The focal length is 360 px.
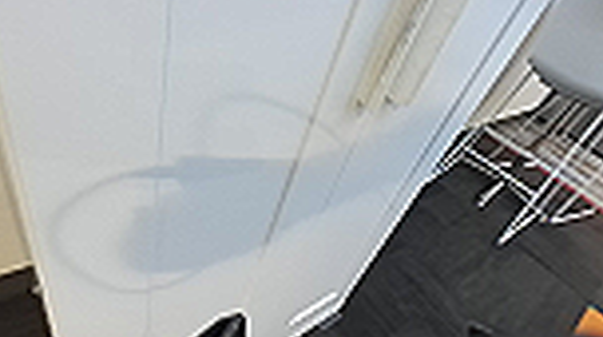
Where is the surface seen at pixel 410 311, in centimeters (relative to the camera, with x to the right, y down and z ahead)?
(40.7, 53.5, 132.6)

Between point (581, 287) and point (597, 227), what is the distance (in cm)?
66.8

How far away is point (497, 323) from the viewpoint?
138.5 cm

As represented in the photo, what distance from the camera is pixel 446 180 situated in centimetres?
211.0

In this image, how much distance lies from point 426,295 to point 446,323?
0.119 metres

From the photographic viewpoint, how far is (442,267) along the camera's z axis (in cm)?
154.4

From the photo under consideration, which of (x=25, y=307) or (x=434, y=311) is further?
(x=434, y=311)

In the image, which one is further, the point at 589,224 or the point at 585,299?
the point at 589,224

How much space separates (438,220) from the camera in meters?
1.805

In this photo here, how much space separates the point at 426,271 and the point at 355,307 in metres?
0.411

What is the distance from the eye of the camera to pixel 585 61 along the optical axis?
1640 mm

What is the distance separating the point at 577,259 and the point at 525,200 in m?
0.432

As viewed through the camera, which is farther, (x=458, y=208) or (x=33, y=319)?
(x=458, y=208)

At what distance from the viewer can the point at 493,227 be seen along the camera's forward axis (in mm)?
1863

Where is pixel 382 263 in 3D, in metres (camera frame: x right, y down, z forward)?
(0.337, 0.396, 1.478)

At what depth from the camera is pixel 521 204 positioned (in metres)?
2.114

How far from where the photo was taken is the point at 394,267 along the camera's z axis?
4.840ft
